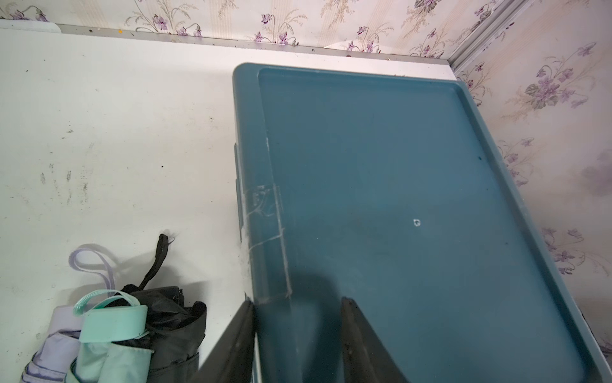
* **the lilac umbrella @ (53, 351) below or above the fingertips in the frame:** below
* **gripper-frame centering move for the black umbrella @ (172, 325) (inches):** left 5.1 / down 4.9
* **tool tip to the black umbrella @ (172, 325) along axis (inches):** 2.9
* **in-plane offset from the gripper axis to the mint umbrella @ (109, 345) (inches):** left 6.6 / down 4.4
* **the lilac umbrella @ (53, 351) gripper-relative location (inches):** left 9.3 / down 5.2 / forward 2.1
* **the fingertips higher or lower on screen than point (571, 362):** higher
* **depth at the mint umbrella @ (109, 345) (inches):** 7.4
